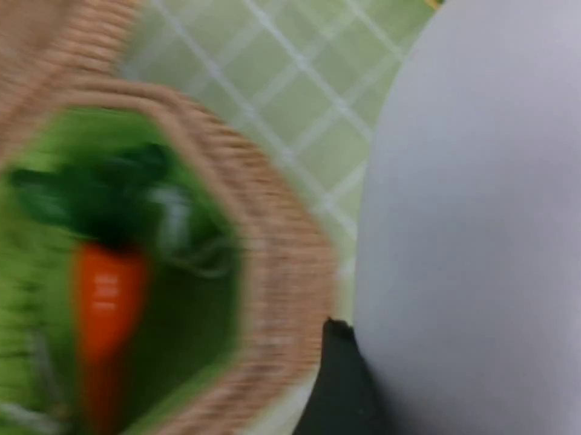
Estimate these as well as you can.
[INFO] pixel x=251, y=220 depth (from camera): 22.7 centimetres.
[INFO] pixel x=76, y=235 range from camera: 29.4 centimetres.
[INFO] direct distance pixel x=35, y=233–pixel x=337, y=118: 19.5 centimetres.
[INFO] pixel x=9, y=265 depth estimate: 32.6 centimetres.
[INFO] measured depth of pixel x=35, y=233: 32.2 centimetres.
[INFO] pixel x=337, y=118 depth: 34.2 centimetres.
[INFO] real distance pixel x=140, y=321 to pixel x=9, y=265: 8.5 centimetres.
